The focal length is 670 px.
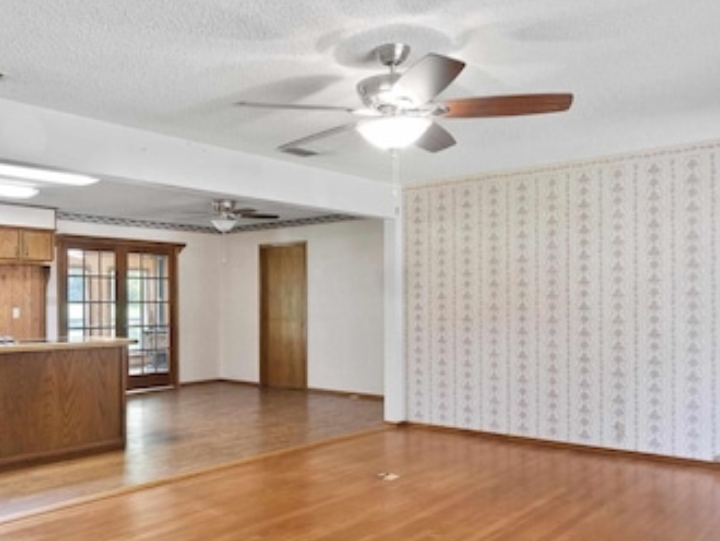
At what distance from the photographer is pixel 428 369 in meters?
6.58

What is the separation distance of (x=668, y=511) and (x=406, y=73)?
120 inches

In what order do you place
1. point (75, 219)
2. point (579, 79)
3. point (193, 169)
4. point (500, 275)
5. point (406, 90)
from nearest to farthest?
point (406, 90)
point (579, 79)
point (193, 169)
point (500, 275)
point (75, 219)

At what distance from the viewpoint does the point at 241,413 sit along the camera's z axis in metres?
7.10

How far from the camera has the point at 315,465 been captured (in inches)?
195

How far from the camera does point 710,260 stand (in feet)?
17.4

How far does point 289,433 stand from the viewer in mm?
6104

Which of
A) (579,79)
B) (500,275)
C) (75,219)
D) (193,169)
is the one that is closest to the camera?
(579,79)

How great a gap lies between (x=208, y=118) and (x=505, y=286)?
3.17 meters

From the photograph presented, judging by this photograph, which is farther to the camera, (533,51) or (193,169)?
(193,169)

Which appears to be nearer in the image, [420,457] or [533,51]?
[533,51]

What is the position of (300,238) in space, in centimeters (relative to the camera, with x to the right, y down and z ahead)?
(-87, -42, 913)

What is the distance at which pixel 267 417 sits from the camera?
6872 mm

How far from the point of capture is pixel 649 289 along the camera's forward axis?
552cm

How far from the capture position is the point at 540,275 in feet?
19.6

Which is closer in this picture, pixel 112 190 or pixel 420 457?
pixel 420 457

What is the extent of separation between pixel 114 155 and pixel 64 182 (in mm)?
1658

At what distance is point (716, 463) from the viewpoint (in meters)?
5.23

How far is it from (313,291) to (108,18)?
6.42 m

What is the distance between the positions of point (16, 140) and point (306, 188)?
8.46 ft

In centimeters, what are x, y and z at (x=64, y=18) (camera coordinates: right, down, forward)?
(-124, -105, 268)

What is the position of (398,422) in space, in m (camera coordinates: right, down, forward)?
(0.34, 1.51, 6.66)

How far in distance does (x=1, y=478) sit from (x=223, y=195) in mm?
2592
